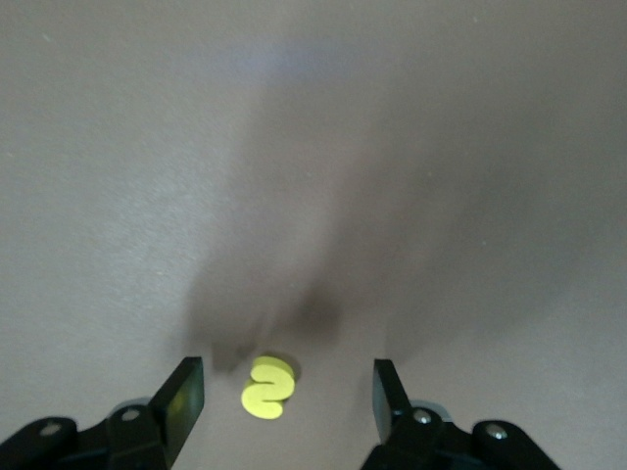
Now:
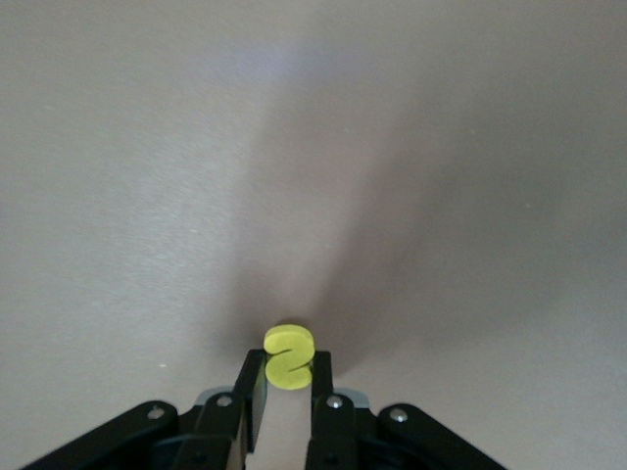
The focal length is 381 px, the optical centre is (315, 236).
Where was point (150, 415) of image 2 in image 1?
on the gripper
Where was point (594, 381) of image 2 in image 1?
[550, 405]
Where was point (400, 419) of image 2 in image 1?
on the gripper
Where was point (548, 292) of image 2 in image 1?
[505, 322]
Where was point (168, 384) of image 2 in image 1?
hidden
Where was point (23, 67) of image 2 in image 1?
out of view
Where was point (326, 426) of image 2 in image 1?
on the gripper
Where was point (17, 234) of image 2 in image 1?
out of view
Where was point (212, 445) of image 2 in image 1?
on the gripper
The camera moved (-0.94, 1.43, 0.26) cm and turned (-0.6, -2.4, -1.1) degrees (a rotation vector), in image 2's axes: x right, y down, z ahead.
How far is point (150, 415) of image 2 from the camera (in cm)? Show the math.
Match in image 1: it moves with the camera, so can't triangulate
Depth by eye ≈ 10.8 cm
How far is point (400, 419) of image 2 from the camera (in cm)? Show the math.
Match in image 1: it moves with the camera, so can't triangulate
Depth by eye ≈ 10.7 cm
